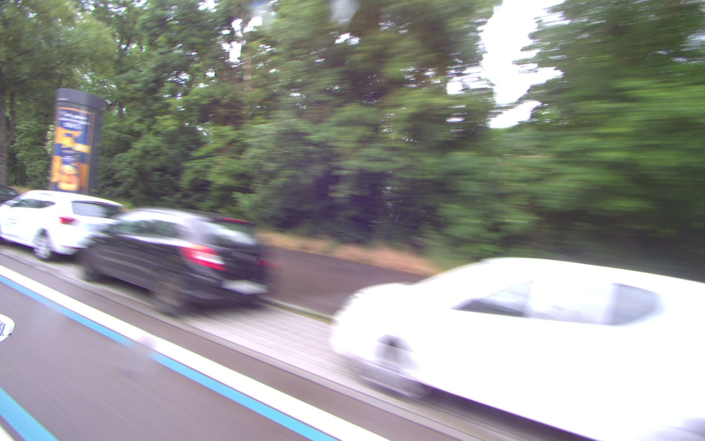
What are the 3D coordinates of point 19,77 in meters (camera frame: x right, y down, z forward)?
(-17.63, -7.72, 19.07)

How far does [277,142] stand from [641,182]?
31.2ft

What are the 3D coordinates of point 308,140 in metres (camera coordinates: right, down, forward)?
(-1.50, -2.82, 11.88)

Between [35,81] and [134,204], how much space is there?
22.9 ft

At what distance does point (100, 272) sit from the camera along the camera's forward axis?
20.1ft

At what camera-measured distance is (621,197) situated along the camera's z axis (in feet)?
24.6

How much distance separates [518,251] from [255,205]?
9.81 meters

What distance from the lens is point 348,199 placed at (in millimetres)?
12756

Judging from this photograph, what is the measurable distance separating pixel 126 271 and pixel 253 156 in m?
6.56

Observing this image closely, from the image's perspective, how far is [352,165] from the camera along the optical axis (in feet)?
31.7

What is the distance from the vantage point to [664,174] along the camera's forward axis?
6721mm

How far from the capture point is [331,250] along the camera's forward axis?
12641 millimetres

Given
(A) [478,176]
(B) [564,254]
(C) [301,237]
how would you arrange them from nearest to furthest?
(A) [478,176] → (B) [564,254] → (C) [301,237]

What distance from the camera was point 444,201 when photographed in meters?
11.2

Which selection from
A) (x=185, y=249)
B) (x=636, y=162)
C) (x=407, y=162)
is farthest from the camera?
(x=407, y=162)

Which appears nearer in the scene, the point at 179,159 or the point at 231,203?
the point at 231,203

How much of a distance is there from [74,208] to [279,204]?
647 cm

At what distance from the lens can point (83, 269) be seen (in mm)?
6426

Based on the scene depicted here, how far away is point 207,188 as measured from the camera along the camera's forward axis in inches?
692

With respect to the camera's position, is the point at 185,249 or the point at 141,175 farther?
the point at 141,175

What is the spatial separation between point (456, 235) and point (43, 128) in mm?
30192

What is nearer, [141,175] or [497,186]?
[497,186]

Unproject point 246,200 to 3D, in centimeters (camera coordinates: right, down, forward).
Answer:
(-450, -120, 1517)
